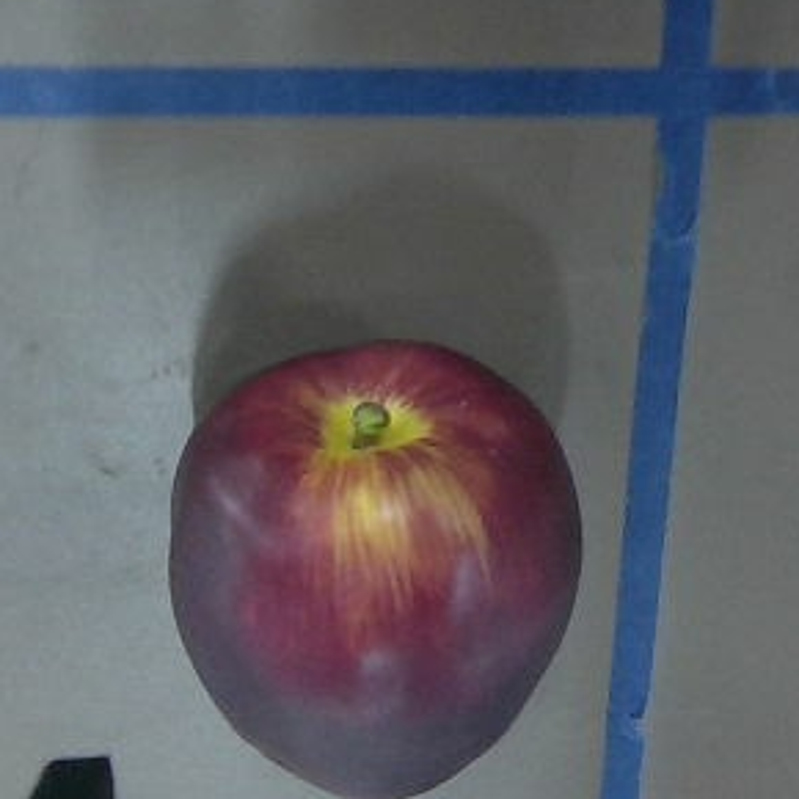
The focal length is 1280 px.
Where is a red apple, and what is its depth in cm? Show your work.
Pixel: (376, 516)
Edge pixels: (374, 343), (374, 797)
Apparent size = 797 − 343 = 454 px
Real size ≈ 8.4 cm
Distance from the camera = focal length × real size / apparent size = 1280 × 8.4 / 454 = 23.7 cm
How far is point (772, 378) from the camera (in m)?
0.278
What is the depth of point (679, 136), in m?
0.256
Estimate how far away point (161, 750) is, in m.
0.298
